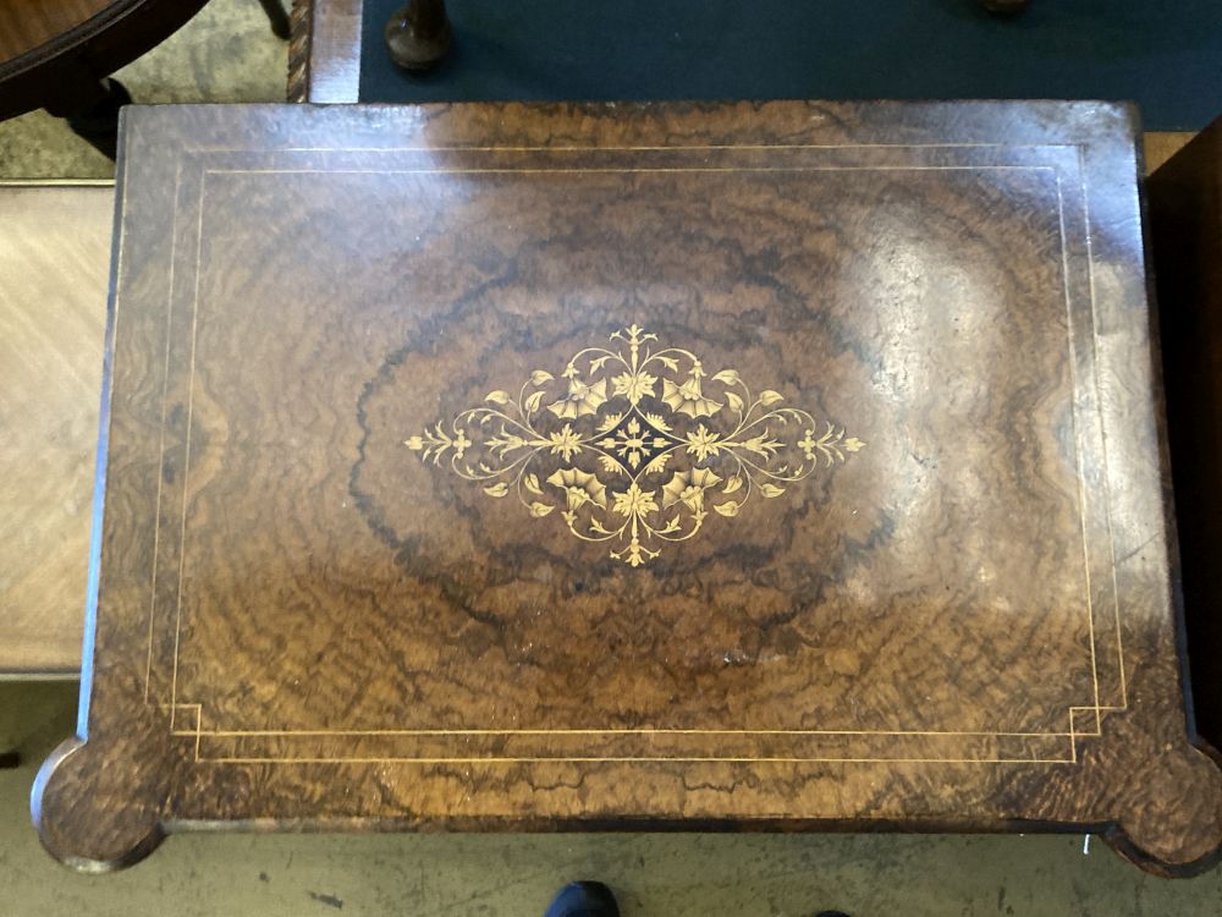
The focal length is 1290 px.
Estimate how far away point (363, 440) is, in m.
0.732
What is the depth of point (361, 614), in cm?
71.8
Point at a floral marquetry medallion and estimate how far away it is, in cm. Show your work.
Location: (634, 445)
Edges: (403, 441), (862, 445)
Size in pixels = √((862 − 403)² + (445 − 441)²) = 459 px
Physical size ≈ 26.0 cm
Distance = focal length × physical size ÷ size in pixels = 1290 × 26.0 ÷ 459 = 73.1 cm
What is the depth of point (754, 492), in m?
0.729
